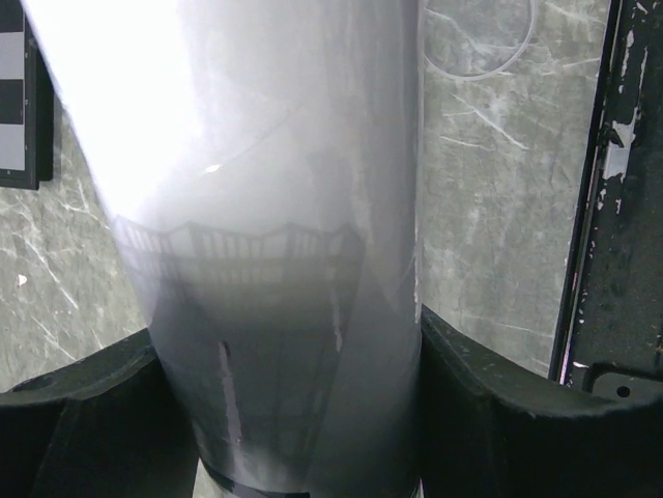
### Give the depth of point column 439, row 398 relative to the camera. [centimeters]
approx. 9.9 centimeters

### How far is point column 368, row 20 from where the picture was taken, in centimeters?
approx. 5.9 centimeters

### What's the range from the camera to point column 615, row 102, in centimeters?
approx. 23.7 centimeters

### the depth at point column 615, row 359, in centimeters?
approx. 24.6 centimeters

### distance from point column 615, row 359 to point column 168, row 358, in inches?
approx. 9.9 inches

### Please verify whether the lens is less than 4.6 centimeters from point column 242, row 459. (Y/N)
N

